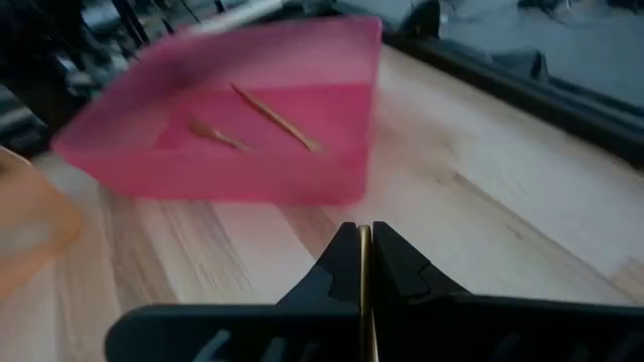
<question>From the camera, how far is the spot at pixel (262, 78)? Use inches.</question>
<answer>approx. 14.8 inches</answer>
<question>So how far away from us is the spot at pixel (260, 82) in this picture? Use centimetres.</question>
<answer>approx. 37.9 centimetres</answer>
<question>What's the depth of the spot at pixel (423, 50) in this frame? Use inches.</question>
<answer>approx. 13.9 inches</answer>
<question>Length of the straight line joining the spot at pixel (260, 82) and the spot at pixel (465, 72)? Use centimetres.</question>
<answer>approx. 22.4 centimetres</answer>
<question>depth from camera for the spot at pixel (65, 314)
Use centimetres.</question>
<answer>approx. 23.1 centimetres</answer>
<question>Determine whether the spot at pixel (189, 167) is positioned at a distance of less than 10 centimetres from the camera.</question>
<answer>no</answer>
